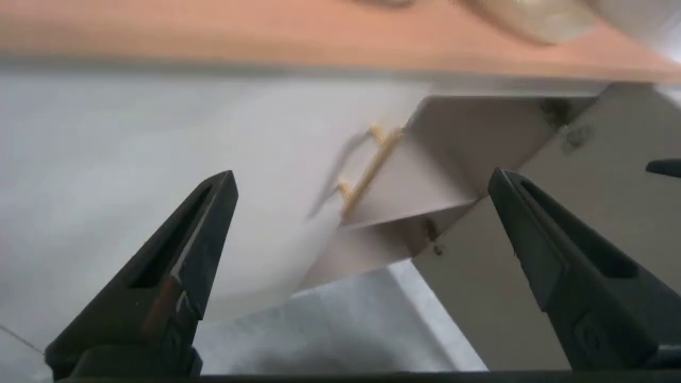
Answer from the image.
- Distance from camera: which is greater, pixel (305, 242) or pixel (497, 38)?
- pixel (305, 242)
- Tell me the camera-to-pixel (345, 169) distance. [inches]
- about 14.8 inches
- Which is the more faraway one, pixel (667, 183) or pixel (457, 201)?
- pixel (457, 201)
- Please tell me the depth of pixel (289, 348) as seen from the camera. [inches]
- about 31.8 inches
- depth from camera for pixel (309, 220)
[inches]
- about 17.5 inches
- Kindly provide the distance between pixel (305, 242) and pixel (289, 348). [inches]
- about 16.9 inches
